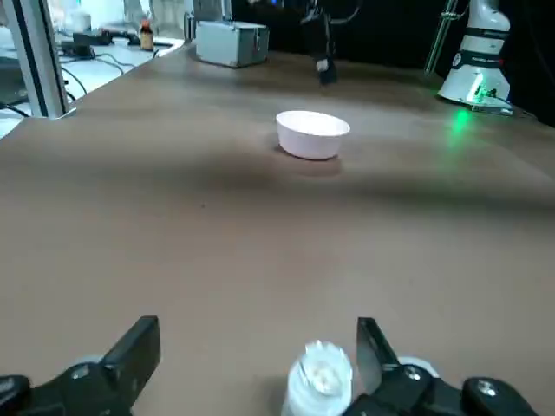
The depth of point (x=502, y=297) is 30.7 cm.
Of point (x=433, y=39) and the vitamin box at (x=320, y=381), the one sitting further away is point (x=433, y=39).
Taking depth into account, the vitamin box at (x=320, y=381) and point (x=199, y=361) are 9.0 cm apart.
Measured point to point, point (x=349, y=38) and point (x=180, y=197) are 146.6 cm apart.
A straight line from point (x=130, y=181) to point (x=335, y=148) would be 29.7 cm long.
